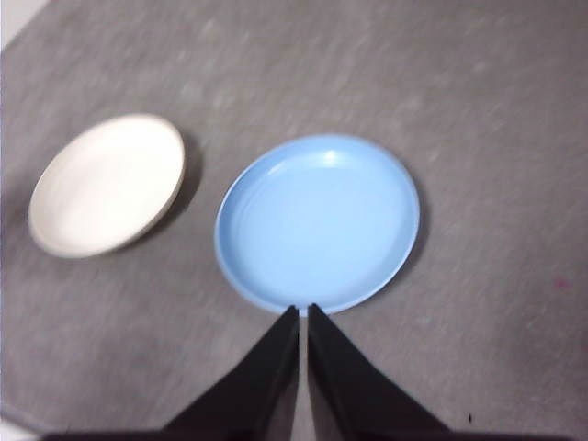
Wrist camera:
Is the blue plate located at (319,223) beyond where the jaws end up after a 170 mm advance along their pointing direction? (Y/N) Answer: Y
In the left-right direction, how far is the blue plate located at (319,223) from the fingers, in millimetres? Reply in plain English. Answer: Best guess: 18 mm right.
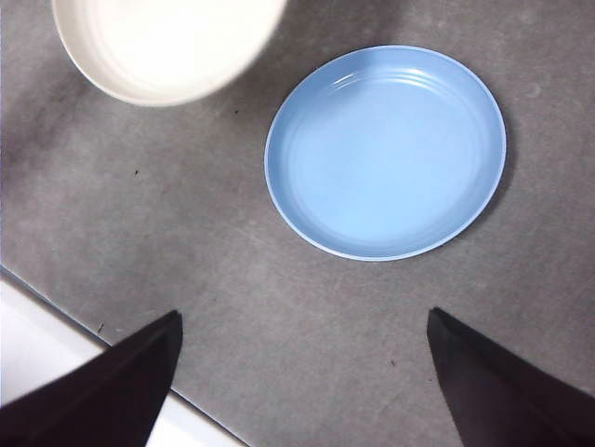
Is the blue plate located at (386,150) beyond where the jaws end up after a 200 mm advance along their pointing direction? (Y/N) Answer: Y
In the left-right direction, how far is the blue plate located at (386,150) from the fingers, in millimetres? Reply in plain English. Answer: Best guess: 72 mm right.
